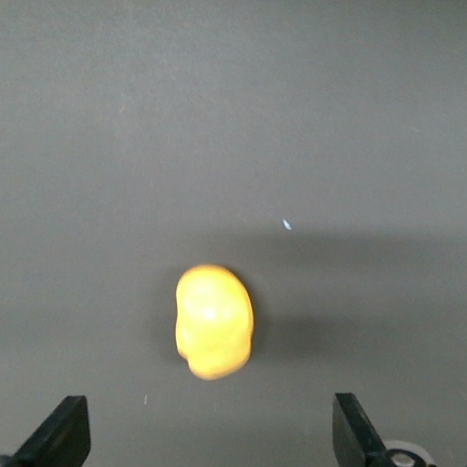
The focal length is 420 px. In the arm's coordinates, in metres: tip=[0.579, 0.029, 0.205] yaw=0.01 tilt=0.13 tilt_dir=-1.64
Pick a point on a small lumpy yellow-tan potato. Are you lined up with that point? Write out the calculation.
Small lumpy yellow-tan potato: at (215, 324)
Spot straight below the gripper: (227, 296)
Gap right in the image ≈ -0.009 m
Gap up in the image ≈ -0.021 m
Image right, in the arm's axes = (cos(yaw), sin(yaw)) = (cos(0.01), sin(0.01)) = (1.000, 0.010)
Image up, in the arm's axes = (-sin(yaw), cos(yaw)) = (-0.010, 1.000)
Move = gap right × image right + gap up × image up = -0.009 × (1.000, 0.010) + (-0.021) × (-0.010, 1.000) = (-0.009, -0.021) m
Target = tip + move = (0.579, 0.029) + (-0.009, -0.021) = (0.570, 0.008) m
Length of the move = √((-0.009)² + (-0.021)²) = 0.023 m
Lined up (within 0.02 m)? 0.023 ≥ 0.02, so no
